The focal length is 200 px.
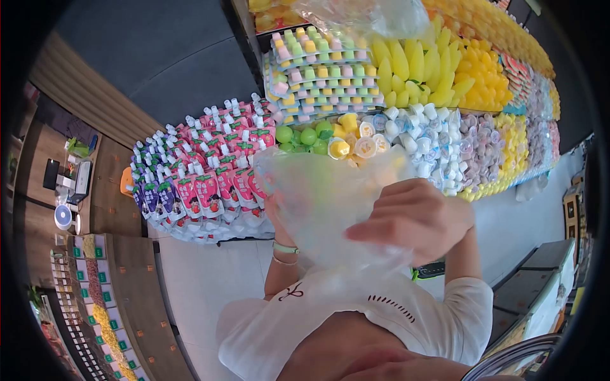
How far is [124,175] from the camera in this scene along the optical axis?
4.113 ft

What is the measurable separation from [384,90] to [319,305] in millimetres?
499

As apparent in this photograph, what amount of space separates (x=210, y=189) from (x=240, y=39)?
363mm

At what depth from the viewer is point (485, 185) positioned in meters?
0.516

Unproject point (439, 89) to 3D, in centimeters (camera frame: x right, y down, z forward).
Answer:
(39.8, -28.7, 41.5)

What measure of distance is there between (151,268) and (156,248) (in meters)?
0.235

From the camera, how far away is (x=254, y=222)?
48.8 cm

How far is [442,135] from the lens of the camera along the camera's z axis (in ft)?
1.506

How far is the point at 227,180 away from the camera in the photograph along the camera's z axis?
0.465 metres

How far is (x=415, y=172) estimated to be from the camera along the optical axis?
0.484 m

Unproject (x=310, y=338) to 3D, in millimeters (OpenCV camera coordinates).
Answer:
(7, 179, 178)

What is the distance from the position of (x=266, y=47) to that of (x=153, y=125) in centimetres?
42.2

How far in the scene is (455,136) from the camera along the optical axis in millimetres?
444

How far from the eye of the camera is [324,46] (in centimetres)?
35.0

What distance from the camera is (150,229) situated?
155.7 cm

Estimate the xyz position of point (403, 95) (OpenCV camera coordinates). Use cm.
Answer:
(26.2, -24.2, 42.5)
